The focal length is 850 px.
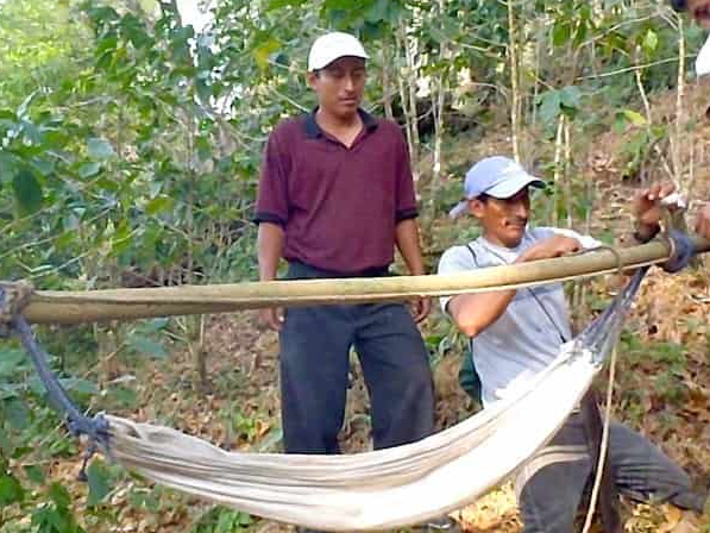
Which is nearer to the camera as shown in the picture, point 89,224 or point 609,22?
point 89,224

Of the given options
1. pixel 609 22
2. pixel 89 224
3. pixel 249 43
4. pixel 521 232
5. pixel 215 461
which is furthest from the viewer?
pixel 249 43

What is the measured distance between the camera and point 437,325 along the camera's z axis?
4.47 m

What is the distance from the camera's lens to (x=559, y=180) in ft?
11.9

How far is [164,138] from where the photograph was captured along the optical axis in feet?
16.9

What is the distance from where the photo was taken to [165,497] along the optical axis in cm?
396

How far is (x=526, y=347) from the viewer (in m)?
2.39

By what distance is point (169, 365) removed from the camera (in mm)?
5702

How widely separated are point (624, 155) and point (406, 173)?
303cm

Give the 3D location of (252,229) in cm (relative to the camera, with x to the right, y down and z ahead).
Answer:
(-65, -24, 533)

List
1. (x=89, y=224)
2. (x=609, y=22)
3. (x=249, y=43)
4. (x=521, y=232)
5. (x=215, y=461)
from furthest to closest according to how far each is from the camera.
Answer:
1. (x=249, y=43)
2. (x=609, y=22)
3. (x=89, y=224)
4. (x=521, y=232)
5. (x=215, y=461)

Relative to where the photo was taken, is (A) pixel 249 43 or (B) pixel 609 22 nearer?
(B) pixel 609 22

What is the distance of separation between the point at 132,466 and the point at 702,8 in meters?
1.86

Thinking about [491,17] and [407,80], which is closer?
[491,17]

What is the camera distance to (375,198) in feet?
9.80

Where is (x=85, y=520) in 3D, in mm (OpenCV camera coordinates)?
(-1282, 1206, 3911)

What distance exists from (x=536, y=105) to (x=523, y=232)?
1.24m

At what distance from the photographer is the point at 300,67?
457cm

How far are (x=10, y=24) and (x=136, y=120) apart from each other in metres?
8.60

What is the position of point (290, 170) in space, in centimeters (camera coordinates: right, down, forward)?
(-23, -34, 299)

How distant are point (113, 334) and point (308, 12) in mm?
2062

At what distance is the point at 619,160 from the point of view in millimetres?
5773

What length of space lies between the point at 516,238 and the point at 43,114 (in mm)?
1391
